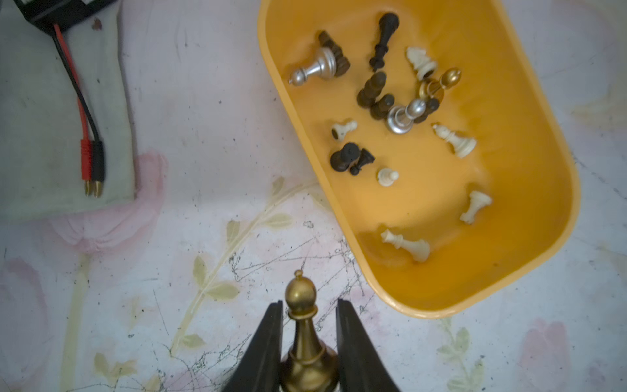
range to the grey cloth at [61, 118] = 0.187 m.
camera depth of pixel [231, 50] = 0.207 m.
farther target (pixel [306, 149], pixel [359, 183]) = Pixel [359, 183].
